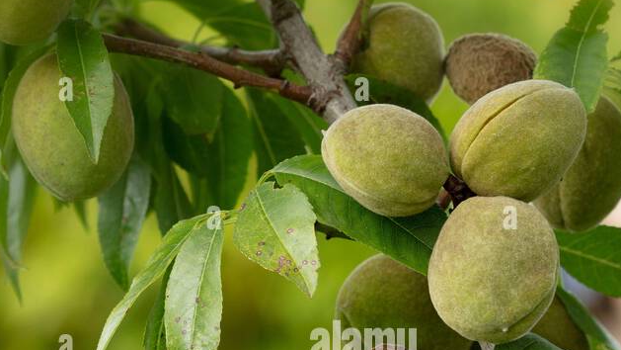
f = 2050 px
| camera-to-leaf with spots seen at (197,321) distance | 54.3 cm. |
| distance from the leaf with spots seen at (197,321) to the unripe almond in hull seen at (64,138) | 8.0 cm. |
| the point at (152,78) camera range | 65.1 cm. |
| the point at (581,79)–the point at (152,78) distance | 15.8 cm. |
